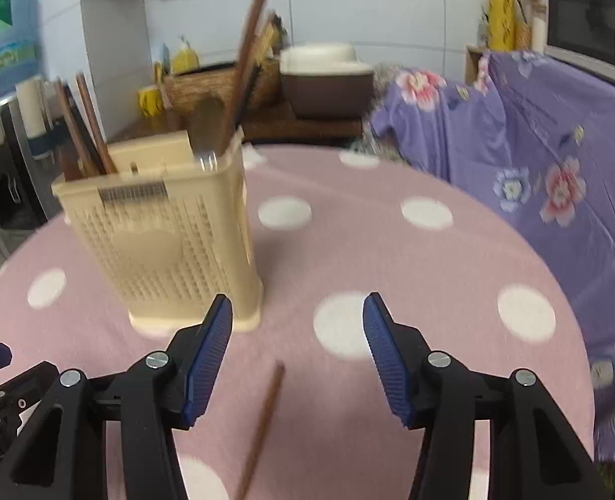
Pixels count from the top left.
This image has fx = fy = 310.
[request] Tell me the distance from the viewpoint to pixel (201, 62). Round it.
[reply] approximately 99 centimeters
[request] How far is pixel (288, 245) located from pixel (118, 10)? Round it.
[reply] approximately 108 centimeters
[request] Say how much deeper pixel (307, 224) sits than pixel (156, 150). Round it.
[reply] approximately 16 centimeters
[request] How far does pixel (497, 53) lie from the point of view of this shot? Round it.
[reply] approximately 71 centimeters
